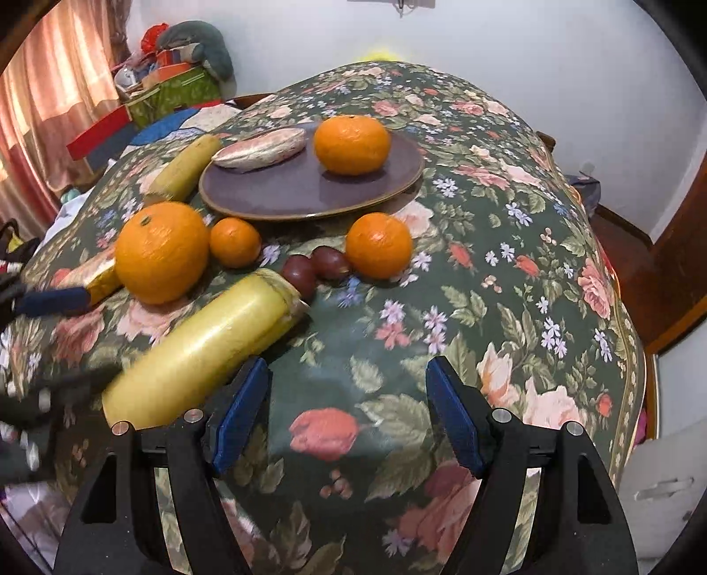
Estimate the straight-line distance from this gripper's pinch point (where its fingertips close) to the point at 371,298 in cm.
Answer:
4.0

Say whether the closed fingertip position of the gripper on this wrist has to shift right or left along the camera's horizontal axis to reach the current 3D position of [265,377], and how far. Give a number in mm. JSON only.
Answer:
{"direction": "left", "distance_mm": 34}

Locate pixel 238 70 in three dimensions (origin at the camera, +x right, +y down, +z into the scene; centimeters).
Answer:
(-64.2, -133.4, 113.9)

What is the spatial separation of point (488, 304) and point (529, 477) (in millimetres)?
107

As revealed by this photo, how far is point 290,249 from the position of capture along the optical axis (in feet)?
0.555

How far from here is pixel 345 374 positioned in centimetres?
12.3

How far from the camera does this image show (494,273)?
164 mm

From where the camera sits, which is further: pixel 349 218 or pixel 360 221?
pixel 349 218

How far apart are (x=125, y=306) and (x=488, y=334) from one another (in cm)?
23.2

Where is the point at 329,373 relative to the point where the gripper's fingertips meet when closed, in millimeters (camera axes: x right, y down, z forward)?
(-8, 0, -6)

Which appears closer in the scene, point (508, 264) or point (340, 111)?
point (508, 264)

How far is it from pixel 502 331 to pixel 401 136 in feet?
0.673

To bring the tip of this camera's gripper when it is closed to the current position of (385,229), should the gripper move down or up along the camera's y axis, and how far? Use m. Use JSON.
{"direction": "up", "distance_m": 0.069}

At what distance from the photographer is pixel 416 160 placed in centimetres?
20.6

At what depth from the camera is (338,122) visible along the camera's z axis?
7.49 inches

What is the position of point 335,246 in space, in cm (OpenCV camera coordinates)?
(-0.6, -3.0, 17.0)

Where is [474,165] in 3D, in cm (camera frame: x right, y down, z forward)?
(14.3, -14.2, 25.6)

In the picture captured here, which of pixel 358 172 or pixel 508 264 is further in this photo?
pixel 358 172

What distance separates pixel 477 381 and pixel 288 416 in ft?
0.310

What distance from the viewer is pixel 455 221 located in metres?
0.183

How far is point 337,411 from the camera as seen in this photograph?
0.371 feet

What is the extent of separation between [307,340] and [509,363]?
0.114m

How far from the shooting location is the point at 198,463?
0.053m

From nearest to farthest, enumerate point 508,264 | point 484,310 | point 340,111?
1. point 484,310
2. point 508,264
3. point 340,111

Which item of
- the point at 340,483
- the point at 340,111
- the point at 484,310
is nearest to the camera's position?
the point at 340,483

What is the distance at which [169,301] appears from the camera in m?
0.141

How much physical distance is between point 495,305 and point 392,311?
66mm
